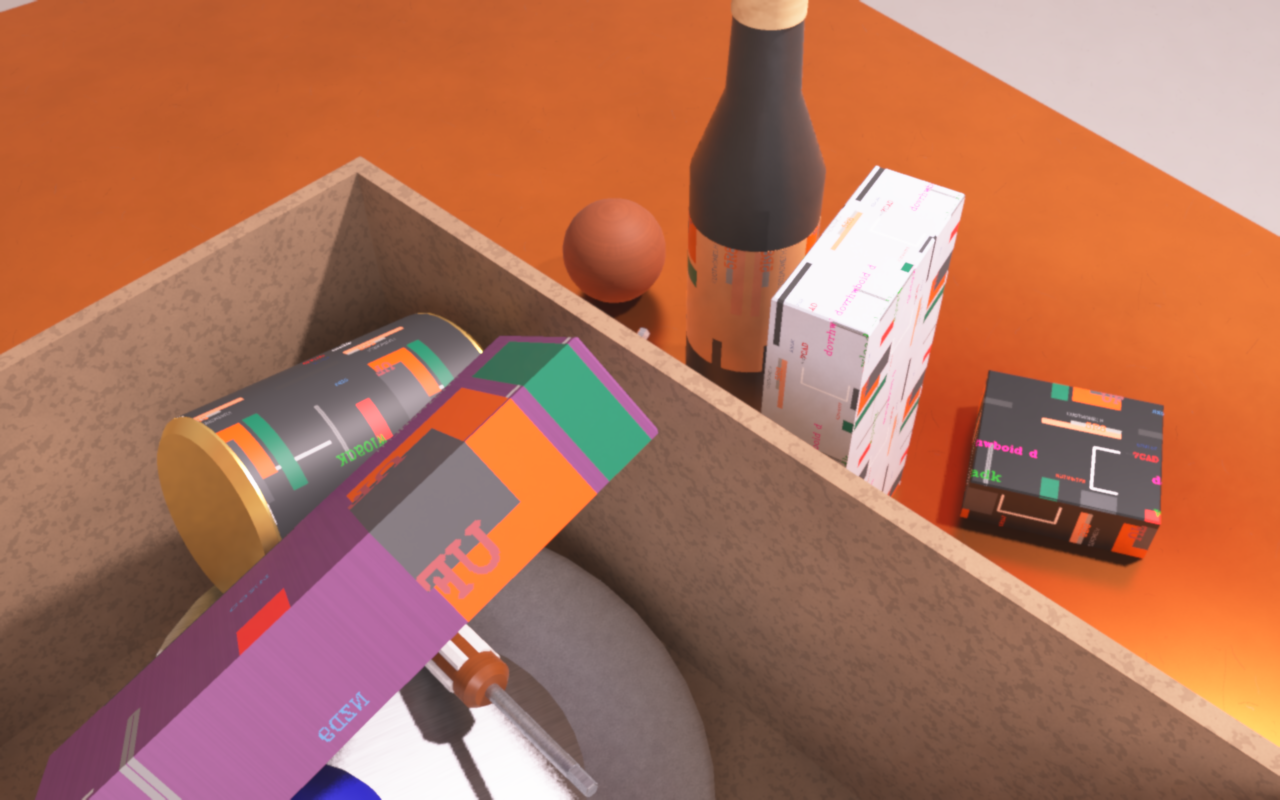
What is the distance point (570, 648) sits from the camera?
48.3cm

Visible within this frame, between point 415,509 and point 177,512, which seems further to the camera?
point 177,512

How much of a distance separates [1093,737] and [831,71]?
587 millimetres

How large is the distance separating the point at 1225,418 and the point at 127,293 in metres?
0.516

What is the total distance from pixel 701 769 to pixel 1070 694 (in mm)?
151

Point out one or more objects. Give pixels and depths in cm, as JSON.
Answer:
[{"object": "ball", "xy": [614, 250], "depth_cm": 64.4}, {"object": "screwdriver", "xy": [487, 686], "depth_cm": 43.4}]

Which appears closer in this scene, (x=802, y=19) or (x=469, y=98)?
(x=802, y=19)

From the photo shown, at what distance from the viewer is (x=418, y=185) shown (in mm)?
761

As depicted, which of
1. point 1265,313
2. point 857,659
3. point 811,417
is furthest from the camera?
point 1265,313

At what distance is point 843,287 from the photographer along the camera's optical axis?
0.430 meters

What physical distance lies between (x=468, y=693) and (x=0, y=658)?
194mm

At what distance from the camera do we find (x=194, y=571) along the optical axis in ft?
1.754

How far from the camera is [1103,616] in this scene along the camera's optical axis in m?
0.541

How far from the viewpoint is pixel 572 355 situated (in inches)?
12.59

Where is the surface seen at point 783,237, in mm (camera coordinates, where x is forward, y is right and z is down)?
(532, 62, -71)

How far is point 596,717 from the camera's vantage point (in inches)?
18.44

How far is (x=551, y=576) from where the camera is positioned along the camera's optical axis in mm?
494

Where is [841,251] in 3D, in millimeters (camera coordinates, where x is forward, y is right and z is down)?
(443, 73, -54)
